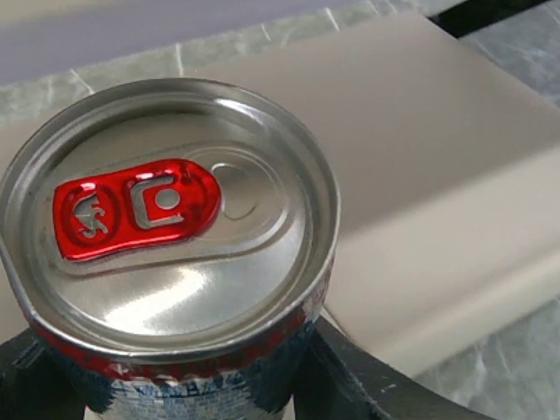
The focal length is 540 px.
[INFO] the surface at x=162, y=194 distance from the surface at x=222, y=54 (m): 0.395
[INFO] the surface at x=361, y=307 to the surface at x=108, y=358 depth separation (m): 0.189
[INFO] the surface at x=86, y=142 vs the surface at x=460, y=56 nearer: surface at x=86, y=142
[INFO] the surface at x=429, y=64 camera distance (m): 0.415
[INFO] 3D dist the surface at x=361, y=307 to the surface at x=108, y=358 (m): 0.201
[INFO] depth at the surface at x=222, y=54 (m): 0.454
